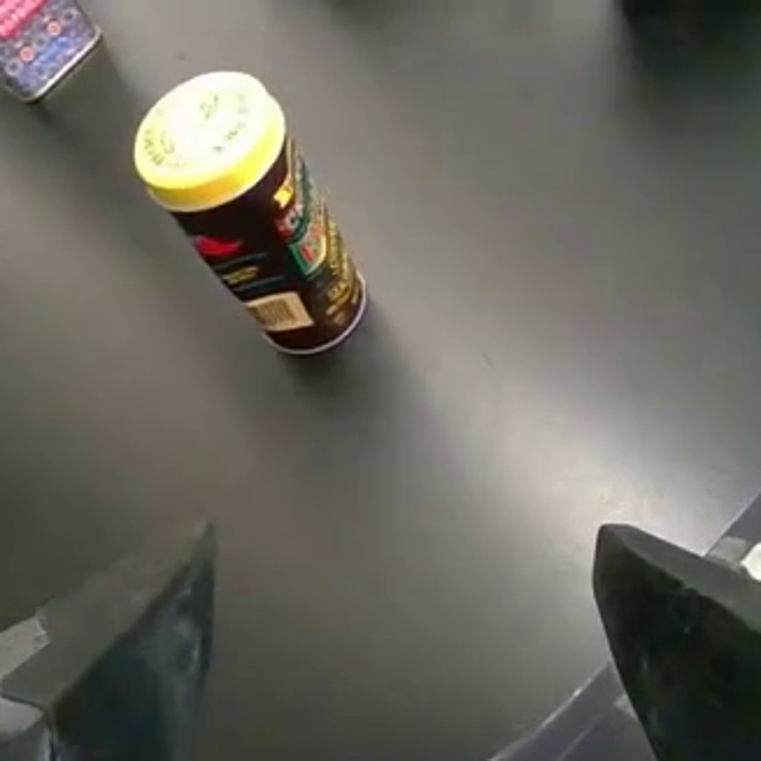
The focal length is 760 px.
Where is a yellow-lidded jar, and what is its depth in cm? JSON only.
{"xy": [219, 164], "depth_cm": 23.3}
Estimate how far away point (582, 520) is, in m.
0.27
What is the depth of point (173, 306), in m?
0.37
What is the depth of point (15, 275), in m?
0.42
